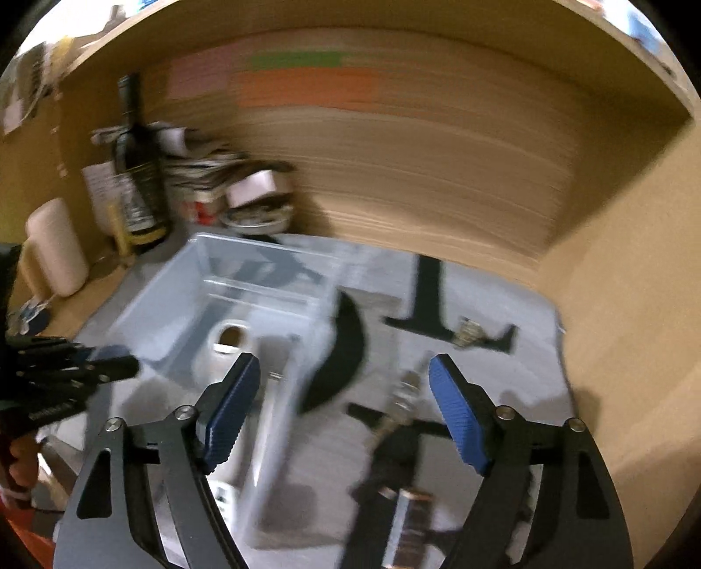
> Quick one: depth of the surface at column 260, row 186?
The depth is 34.6 cm.
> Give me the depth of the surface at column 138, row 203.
I'd estimate 26.7 cm.
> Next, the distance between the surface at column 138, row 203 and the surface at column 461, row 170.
44.5 cm or so.
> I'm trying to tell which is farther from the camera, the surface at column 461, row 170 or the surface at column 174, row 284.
Probably the surface at column 461, row 170.
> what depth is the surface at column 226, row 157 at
34.9 cm or so.
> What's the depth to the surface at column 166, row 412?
Maybe 18.2 cm.
